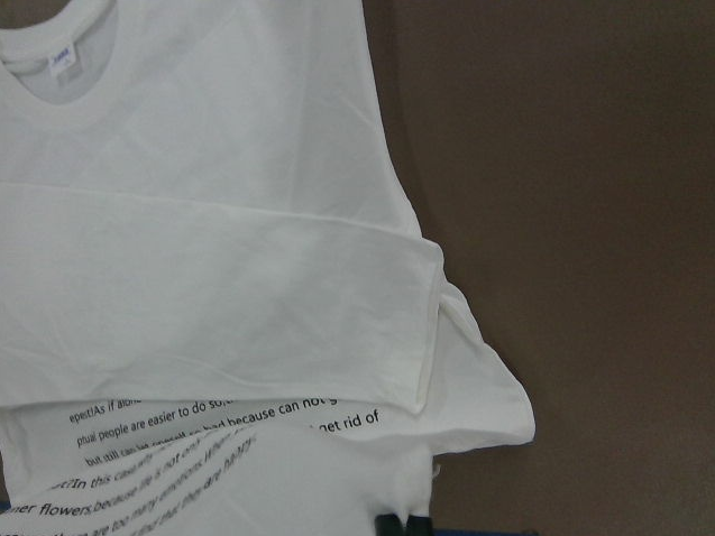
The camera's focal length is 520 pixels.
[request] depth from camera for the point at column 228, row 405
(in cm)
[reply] 42.9 centimetres.
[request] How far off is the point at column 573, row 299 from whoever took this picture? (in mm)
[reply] 336 millimetres.
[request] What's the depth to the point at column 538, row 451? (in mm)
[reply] 355 millimetres.
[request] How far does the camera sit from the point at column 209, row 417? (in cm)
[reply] 43.7 centimetres.
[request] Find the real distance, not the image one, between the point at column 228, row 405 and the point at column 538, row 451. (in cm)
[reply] 24.2 centimetres.
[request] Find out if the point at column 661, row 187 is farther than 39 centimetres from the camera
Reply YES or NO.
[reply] NO.
